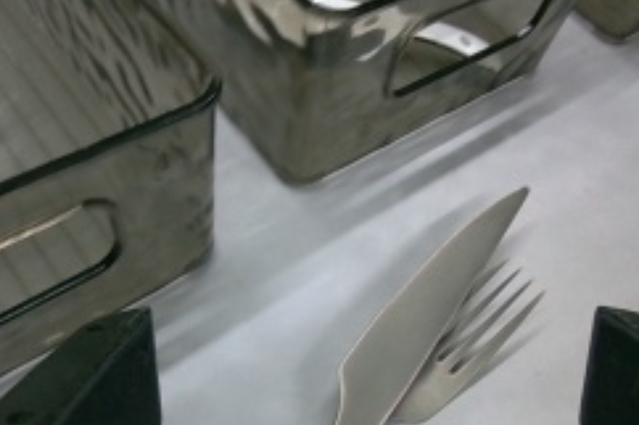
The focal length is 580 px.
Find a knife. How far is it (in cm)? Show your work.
Location: (378, 368)
Opposite edges: (342, 383), (388, 413)
Size in the image = sqrt((388 - 342)**2 + (413 - 383)**2) = 55 px
Real size ~ 1.7 cm
Distance from the camera = focal length * real size / size in the image = 580 * 1.7 / 55 = 17.9 cm
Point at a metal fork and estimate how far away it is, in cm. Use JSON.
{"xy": [460, 357], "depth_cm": 19.6}
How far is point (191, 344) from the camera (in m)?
0.184
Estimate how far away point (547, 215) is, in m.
0.233
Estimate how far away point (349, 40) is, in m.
0.165
